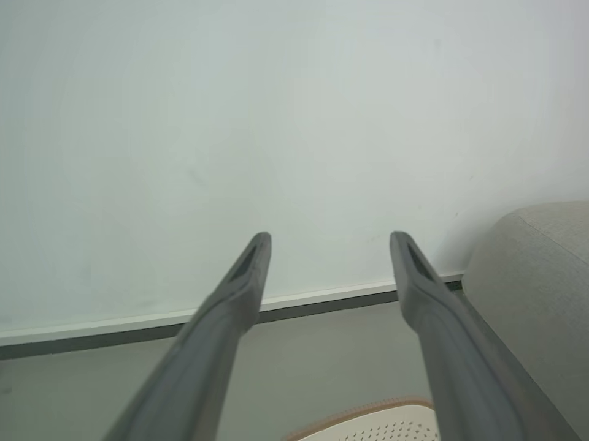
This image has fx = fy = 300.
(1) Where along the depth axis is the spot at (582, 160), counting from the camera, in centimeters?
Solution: Close to 63.9 centimeters.
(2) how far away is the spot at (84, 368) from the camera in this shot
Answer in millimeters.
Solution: The spot at (84, 368) sits about 561 millimeters away.
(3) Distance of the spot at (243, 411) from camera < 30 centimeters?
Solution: no
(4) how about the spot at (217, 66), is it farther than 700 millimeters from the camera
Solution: no
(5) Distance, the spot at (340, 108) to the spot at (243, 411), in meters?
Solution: 0.533 meters
